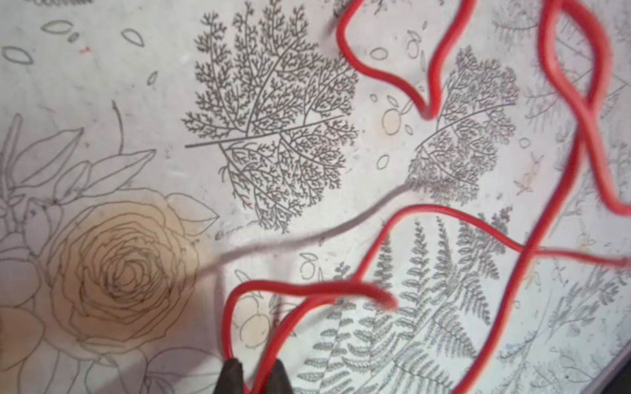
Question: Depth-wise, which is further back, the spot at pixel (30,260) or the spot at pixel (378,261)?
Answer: spot at pixel (378,261)

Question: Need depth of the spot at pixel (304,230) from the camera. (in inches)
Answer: 5

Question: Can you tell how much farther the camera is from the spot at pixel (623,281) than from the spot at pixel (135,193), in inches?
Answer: 8

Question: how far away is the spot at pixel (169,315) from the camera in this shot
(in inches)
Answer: 4

